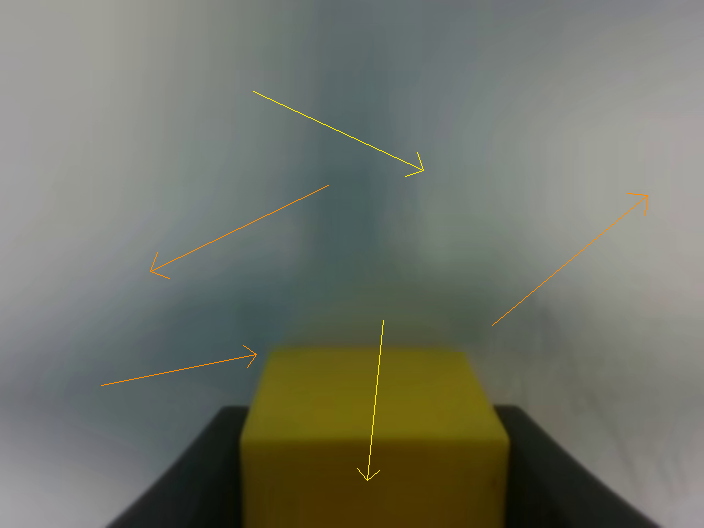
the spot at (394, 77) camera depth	5.5 inches
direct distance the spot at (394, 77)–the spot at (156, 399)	3.5 inches
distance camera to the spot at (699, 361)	6.0 inches
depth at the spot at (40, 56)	5.4 inches
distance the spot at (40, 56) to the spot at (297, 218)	2.4 inches
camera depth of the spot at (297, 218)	5.7 inches
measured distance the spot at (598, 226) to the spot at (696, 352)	1.5 inches
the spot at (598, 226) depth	5.7 inches
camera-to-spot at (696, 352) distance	6.0 inches
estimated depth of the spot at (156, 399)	6.0 inches
